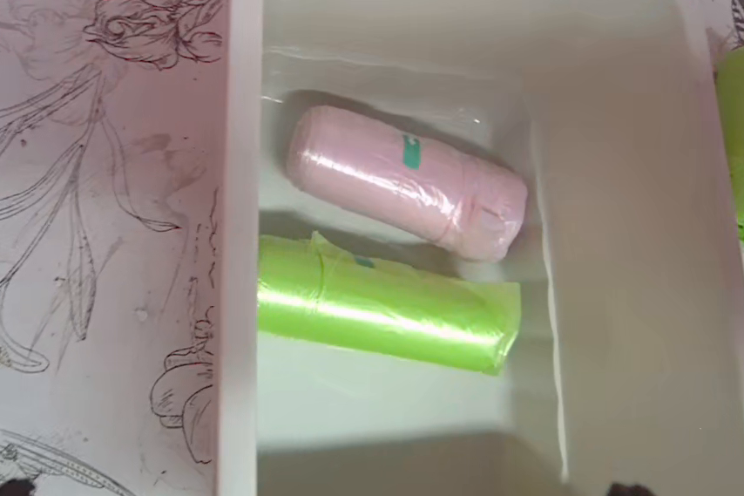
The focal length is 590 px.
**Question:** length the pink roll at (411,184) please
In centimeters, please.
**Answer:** 13.7 cm

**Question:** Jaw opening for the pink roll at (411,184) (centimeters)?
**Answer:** 4.9 cm

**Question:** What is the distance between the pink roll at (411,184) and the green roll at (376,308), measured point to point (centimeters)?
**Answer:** 6.6 cm

